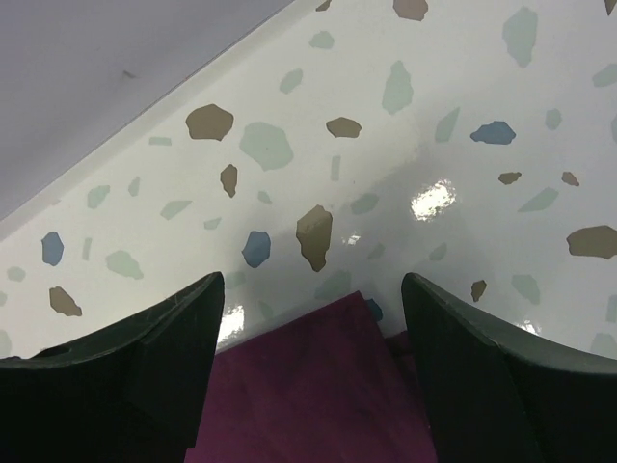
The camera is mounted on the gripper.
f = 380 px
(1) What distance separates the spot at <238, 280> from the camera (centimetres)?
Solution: 16.4cm
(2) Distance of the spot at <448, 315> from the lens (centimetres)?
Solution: 10.0cm
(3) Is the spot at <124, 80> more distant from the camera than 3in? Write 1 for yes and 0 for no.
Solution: 1
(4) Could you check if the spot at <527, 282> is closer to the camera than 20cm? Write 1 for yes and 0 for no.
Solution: 1
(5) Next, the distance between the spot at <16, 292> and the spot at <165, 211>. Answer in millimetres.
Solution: 87mm
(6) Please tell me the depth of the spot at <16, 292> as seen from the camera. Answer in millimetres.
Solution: 181mm
